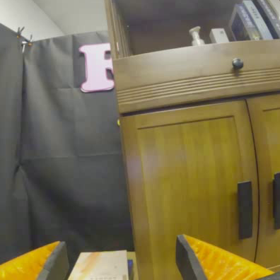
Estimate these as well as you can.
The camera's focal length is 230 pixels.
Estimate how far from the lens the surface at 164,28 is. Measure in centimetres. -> approximately 101.7 centimetres
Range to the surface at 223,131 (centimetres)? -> approximately 53.4 centimetres
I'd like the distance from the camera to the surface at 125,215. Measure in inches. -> approximately 45.3 inches
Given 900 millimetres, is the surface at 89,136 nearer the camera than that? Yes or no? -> no
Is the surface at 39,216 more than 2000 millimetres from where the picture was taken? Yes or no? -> no
